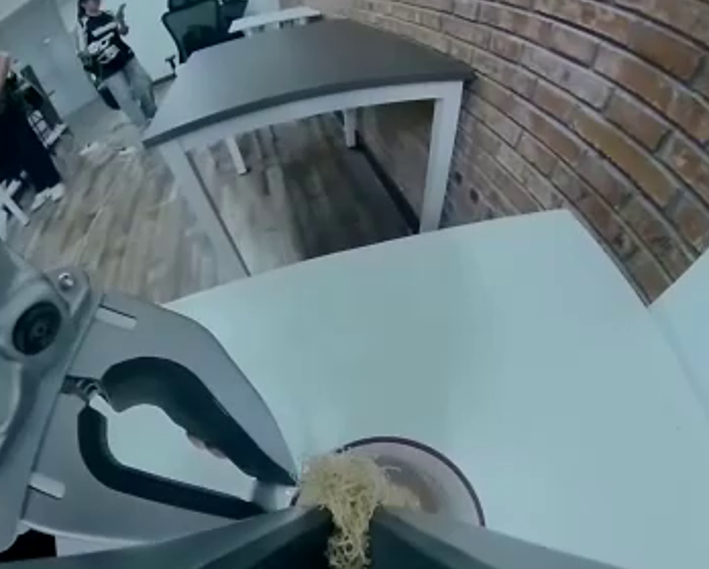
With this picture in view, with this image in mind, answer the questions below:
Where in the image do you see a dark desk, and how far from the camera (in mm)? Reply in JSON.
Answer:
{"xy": [308, 74], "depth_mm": 717}

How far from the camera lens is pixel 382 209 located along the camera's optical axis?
4.862 feet

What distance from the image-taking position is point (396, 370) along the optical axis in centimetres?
22.2

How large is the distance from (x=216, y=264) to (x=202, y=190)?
2.150 feet

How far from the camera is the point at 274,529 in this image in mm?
68

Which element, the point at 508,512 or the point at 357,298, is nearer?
the point at 508,512

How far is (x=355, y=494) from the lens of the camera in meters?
0.083

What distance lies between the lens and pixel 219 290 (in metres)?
0.286

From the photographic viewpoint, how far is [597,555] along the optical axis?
0.122 meters

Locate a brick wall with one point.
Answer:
(659, 13)

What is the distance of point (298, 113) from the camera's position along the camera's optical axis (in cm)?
68.4

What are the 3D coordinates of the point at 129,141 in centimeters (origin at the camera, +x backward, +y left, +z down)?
(-252.6, 209.4, -144.8)

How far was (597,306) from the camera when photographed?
24.6cm

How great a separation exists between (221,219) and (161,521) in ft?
2.947

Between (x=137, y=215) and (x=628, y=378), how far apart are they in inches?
88.55

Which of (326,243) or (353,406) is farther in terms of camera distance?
(326,243)

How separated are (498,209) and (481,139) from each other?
185mm

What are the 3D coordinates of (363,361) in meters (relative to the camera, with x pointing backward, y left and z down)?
(-0.228, -0.007, 0.059)

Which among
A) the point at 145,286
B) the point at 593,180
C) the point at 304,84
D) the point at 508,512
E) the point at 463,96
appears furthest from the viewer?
the point at 145,286
